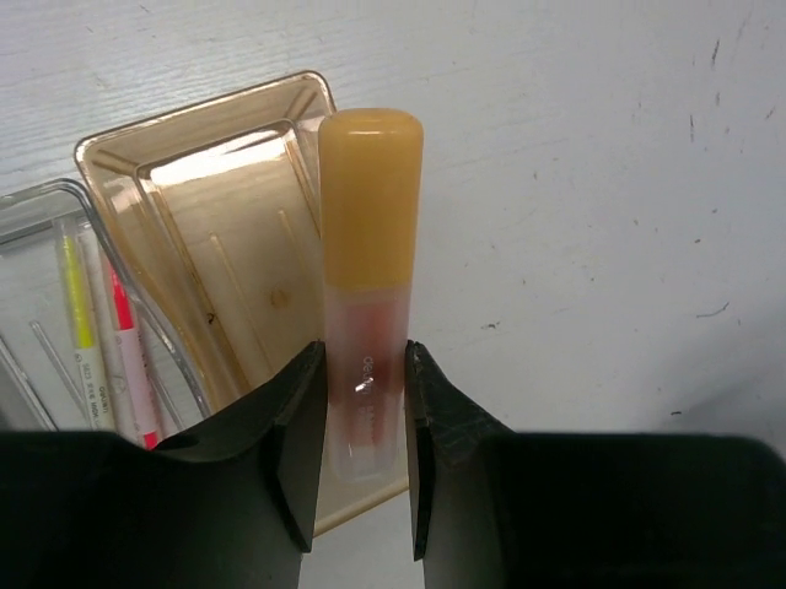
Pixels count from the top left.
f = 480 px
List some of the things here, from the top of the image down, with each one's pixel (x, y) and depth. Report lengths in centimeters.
1. pink highlighter pen: [370, 160], 11.1 cm
2. clear plastic tray: [210, 209], 21.3 cm
3. pink highlighter pen: [128, 336], 21.0 cm
4. yellow highlighter pen: [89, 360], 20.8 cm
5. clear plastic tray: [41, 388], 20.6 cm

